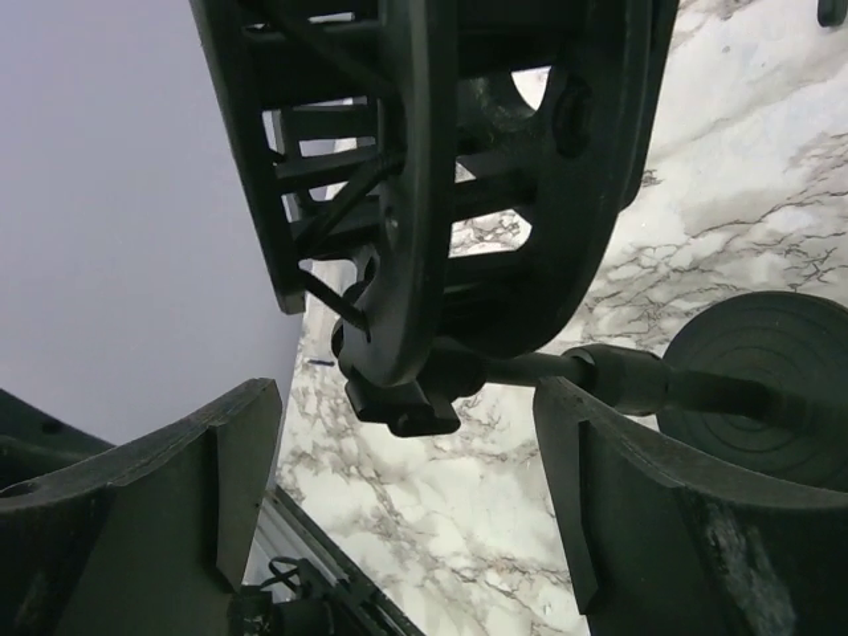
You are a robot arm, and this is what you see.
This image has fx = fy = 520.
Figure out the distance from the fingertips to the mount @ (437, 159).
9.0 centimetres

